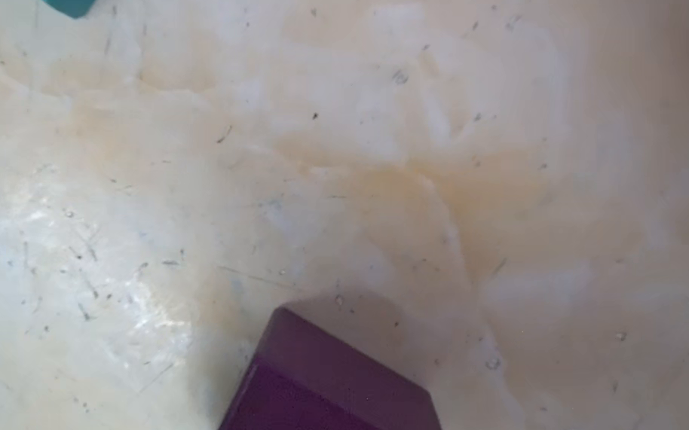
Q1. Depth of the surface at x=227, y=368 from the viewer?
(A) 2.4 in (B) 4.9 in
A1. (B)

Q2. In this picture, how far from the camera is the surface at x=290, y=22?
(A) 3.0 in (B) 4.5 in
A2. (B)

Q3. Please compute the straight-line distance between the surface at x=80, y=80 and the surface at x=227, y=368.
(A) 2.9 in (B) 5.1 in
A3. (A)

Q4. Estimate, in the real 3D scene, the distance from the surface at x=316, y=222 to the surface at x=33, y=291.
(A) 5.6 in (B) 2.9 in (C) 0.8 in (D) 1.5 in
A4. (B)

